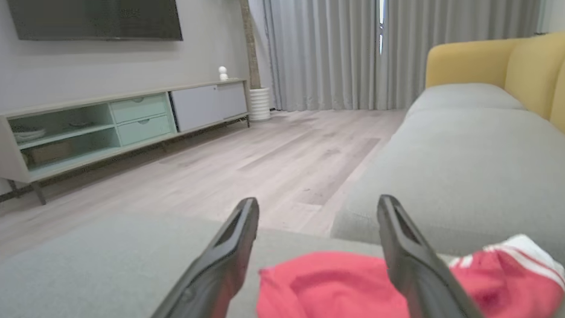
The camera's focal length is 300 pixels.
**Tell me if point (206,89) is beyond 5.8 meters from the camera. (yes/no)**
No

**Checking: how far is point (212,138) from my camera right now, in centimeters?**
285.3 centimeters

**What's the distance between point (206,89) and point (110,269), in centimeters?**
238.1 centimeters

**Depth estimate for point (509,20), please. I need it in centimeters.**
267.1 centimeters

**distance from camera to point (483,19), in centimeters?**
276.9 centimeters

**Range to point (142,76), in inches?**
100.1 inches

